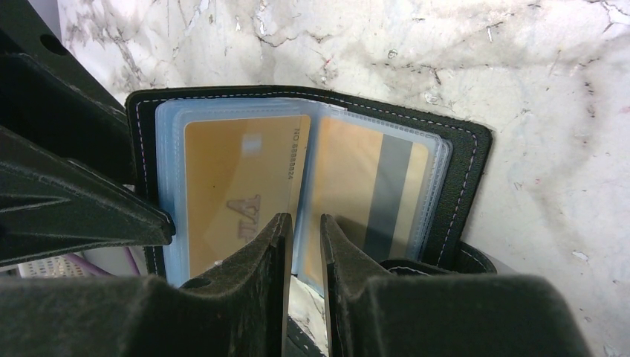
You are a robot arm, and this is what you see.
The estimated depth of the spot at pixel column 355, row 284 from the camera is 7.1 cm.
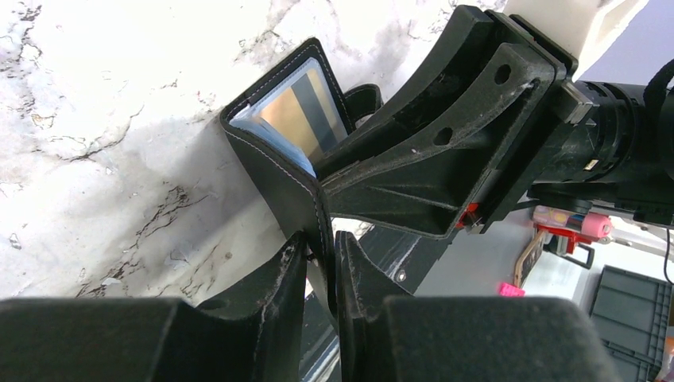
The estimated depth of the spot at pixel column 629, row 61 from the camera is 50.9 cm.
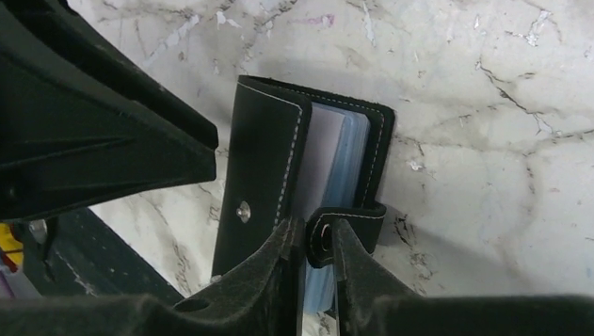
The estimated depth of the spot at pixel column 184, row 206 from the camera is 26.3 cm.
